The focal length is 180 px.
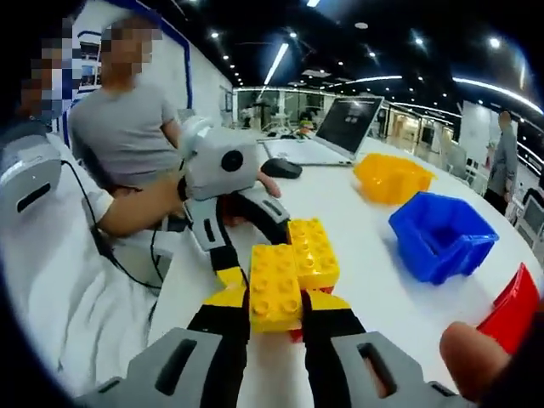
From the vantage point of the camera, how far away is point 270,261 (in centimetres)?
12.1

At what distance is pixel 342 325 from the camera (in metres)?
0.065

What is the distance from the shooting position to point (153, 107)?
18.82 inches

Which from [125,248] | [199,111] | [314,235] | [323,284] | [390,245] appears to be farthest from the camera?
[199,111]

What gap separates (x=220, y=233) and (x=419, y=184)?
383mm

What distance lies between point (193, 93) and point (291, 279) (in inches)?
158.41

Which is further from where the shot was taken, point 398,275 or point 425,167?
point 425,167

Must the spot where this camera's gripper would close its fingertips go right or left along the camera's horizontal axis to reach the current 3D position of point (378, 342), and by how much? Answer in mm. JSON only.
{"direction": "right", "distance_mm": 29}

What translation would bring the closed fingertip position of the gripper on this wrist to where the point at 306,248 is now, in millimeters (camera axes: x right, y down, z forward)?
(12, -23, 3)

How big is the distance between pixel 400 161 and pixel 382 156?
0.061 meters

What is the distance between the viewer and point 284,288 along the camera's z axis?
0.100 meters

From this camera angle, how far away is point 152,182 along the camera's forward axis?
0.512 metres

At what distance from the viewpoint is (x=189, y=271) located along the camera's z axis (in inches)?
6.94

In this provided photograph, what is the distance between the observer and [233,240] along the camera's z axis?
0.742 feet

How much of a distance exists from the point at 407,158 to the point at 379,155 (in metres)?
0.649

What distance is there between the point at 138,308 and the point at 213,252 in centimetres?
24.4

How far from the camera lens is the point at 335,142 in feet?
2.001

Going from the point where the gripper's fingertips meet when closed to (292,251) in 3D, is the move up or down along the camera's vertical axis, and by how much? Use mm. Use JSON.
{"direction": "up", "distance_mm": 22}

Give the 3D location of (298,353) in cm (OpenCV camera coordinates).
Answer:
(1.9, 11.9, 10.8)

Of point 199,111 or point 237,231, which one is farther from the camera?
point 199,111

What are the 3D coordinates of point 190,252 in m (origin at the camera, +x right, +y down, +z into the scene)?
(-0.106, 0.059, 0.202)

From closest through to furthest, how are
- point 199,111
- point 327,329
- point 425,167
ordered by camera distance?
point 327,329
point 425,167
point 199,111

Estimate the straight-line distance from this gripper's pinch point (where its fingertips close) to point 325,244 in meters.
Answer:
0.038

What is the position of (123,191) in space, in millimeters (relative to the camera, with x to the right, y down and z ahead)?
(-491, -45, 425)

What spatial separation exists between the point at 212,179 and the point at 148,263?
0.946 feet

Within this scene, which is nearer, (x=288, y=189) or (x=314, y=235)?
(x=314, y=235)

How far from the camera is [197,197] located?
170 mm
